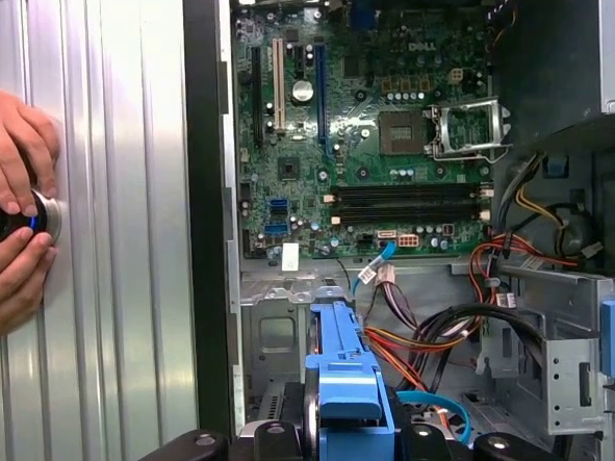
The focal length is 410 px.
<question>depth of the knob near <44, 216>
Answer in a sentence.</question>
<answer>The knob near <44, 216> appears at a camera distance of 0.399m.</answer>
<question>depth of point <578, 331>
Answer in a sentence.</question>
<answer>Point <578, 331> appears at a camera distance of 0.271m.</answer>
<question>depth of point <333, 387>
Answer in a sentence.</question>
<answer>Point <333, 387> appears at a camera distance of 0.116m.</answer>
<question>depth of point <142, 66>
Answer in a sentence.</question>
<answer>Point <142, 66> appears at a camera distance of 0.420m.</answer>
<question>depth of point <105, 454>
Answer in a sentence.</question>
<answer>Point <105, 454> appears at a camera distance of 0.417m.</answer>
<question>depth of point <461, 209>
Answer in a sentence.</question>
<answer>Point <461, 209> appears at a camera distance of 0.393m.</answer>
